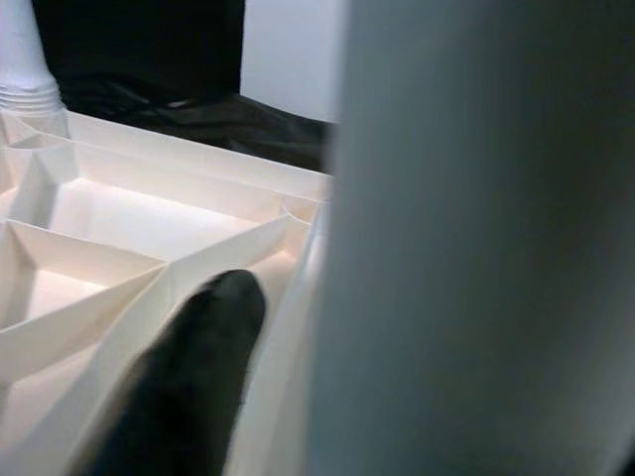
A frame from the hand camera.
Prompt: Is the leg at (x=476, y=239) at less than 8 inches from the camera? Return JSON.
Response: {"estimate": true}

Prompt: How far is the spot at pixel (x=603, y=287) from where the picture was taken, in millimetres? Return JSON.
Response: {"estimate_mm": 97}

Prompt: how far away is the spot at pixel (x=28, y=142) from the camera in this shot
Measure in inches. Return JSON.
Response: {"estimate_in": 12.2}

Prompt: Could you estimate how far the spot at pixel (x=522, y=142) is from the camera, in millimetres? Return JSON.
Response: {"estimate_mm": 106}

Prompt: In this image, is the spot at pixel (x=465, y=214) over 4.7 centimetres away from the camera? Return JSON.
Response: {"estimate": true}

